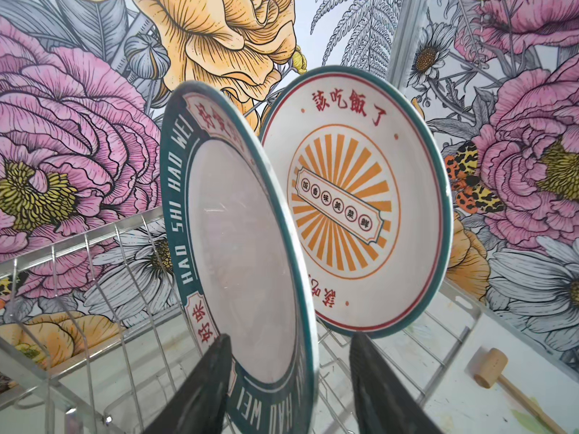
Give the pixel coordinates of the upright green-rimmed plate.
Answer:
(240,241)

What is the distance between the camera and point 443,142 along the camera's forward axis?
568 mm

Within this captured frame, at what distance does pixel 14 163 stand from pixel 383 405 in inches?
17.52

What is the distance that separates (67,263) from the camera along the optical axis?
392mm

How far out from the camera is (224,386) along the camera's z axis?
0.289 feet

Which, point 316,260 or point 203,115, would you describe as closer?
point 203,115

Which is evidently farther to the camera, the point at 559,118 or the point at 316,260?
the point at 559,118

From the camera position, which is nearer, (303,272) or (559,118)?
(303,272)

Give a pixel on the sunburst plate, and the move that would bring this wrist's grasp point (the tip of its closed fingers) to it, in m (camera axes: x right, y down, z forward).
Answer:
(345, 203), offset (0.046, -0.059, 0.105)

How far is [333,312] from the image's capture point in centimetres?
21.9

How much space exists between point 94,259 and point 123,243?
0.05 meters

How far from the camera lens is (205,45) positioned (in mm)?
352

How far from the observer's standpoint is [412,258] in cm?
15.4

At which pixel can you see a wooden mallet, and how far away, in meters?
(491, 370), 0.434 meters

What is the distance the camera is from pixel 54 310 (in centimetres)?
41.7

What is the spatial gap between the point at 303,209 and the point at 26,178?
0.36m

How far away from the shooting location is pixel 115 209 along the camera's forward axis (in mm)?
392

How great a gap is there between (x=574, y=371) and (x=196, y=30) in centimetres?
91.8

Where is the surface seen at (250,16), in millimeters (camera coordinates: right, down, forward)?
(-60, -288, 367)

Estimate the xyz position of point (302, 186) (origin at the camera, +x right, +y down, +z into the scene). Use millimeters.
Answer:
(13, -28, 238)

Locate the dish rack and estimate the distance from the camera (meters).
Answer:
[66, 244], 0.215 meters
